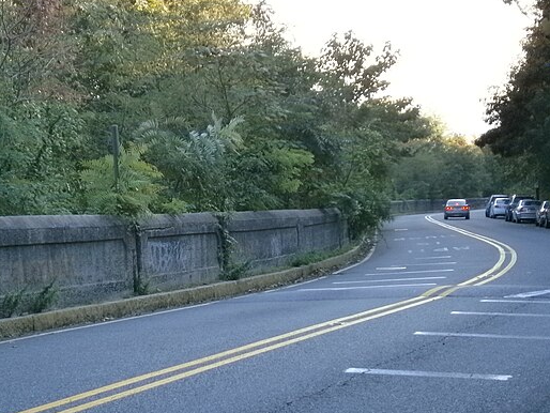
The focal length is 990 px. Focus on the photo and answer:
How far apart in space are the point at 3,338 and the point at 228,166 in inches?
469

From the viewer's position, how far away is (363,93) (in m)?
52.2

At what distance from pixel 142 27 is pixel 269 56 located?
4398 millimetres

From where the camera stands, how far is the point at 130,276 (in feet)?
57.4

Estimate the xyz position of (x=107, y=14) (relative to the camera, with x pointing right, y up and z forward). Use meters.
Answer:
(-4.87, 5.59, 28.45)

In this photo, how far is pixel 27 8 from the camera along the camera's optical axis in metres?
20.7

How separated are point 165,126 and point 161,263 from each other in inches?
347

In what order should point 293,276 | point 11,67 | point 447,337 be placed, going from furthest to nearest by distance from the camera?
1. point 293,276
2. point 11,67
3. point 447,337

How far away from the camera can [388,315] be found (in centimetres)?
1428

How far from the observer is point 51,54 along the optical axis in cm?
2089

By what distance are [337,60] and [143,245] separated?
31.7 m

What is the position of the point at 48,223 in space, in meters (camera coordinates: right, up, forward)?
(-3.54, -0.26, 15.27)

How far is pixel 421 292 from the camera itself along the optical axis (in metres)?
17.8

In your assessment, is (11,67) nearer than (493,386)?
No

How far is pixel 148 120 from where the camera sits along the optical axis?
26.1 metres

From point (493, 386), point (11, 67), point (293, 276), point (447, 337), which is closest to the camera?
point (493, 386)

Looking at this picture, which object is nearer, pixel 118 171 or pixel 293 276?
pixel 118 171

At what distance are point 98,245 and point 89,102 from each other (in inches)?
521

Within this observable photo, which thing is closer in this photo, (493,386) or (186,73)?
(493,386)

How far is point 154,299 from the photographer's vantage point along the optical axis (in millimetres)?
17197

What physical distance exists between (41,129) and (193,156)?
13.4ft

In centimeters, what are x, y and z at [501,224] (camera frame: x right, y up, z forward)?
(1414, -110, 6270)

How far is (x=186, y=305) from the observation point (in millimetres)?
18072
